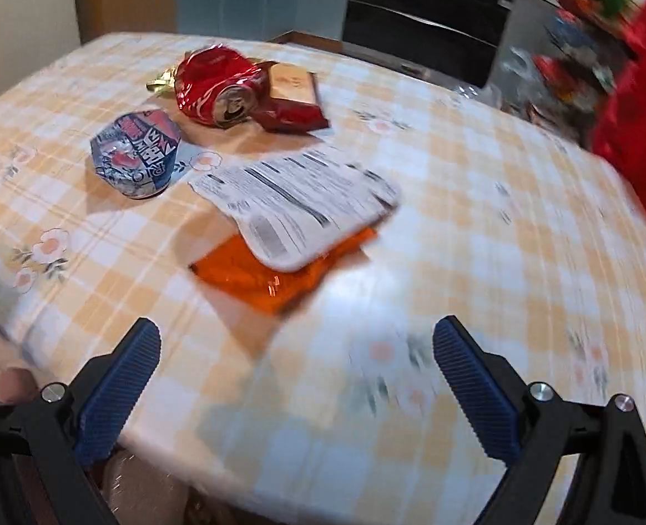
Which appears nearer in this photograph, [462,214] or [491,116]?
[462,214]

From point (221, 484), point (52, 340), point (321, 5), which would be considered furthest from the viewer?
point (321, 5)

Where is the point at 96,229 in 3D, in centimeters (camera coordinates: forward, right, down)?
(23.2, -18.2, -2.3)

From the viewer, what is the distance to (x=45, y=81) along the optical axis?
0.39m

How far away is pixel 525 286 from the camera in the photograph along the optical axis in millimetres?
260

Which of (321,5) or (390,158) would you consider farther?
(321,5)

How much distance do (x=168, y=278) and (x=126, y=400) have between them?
5.92 inches

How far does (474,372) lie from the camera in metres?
0.09

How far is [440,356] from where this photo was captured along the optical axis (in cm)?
11.0

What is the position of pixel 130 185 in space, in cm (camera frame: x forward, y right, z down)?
(24.4, -15.8, -6.1)

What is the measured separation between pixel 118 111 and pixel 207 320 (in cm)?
31.2

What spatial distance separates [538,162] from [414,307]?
0.34 meters

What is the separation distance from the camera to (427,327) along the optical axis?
0.23 metres

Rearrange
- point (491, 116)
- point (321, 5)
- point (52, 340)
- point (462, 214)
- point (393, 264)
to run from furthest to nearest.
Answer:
point (321, 5) > point (491, 116) > point (462, 214) > point (393, 264) > point (52, 340)

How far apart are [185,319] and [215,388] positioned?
50 millimetres

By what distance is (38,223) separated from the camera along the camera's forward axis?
22.2 cm

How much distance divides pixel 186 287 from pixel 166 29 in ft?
3.60

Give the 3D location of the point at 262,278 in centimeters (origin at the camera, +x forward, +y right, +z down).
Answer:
(21.9, -3.9, 1.1)

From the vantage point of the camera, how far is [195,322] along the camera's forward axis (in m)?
0.20

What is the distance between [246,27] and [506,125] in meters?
1.46

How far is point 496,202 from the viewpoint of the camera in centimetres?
32.4

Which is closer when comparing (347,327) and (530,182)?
(347,327)

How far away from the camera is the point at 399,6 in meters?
1.45
